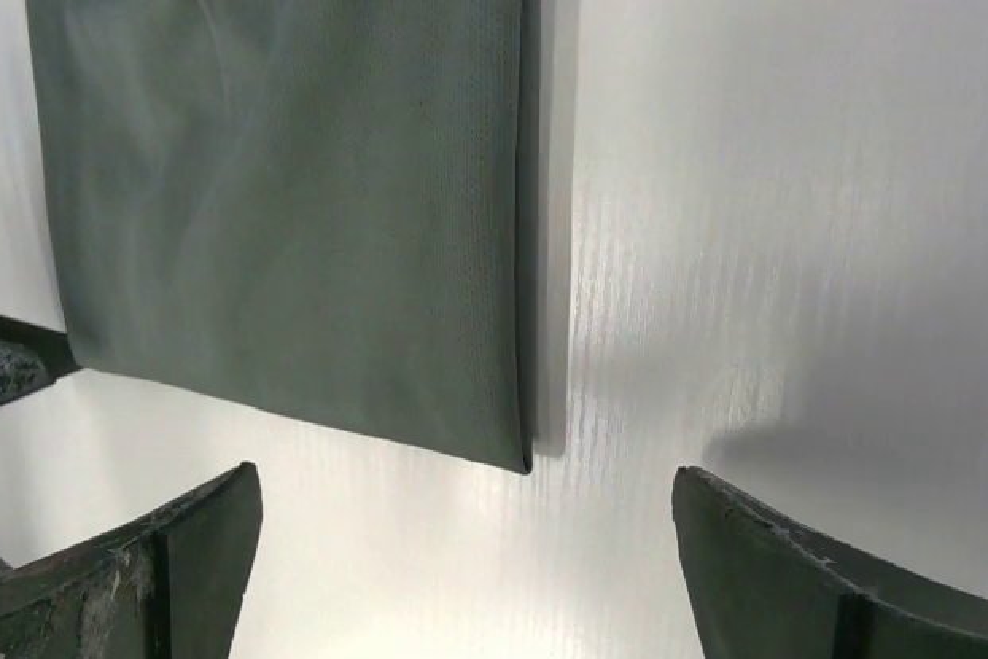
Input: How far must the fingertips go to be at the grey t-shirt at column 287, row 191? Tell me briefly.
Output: approx 4.8 in
